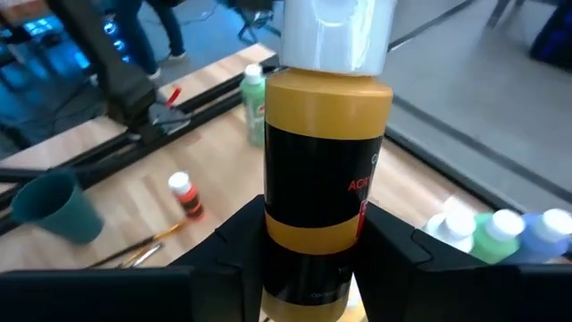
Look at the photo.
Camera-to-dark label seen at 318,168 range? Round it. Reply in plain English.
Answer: I'd estimate 7 cm.
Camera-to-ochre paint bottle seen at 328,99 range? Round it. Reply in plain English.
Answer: I'd estimate 6 cm.
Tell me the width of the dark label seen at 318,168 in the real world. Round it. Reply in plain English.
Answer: Probably around 3 cm.
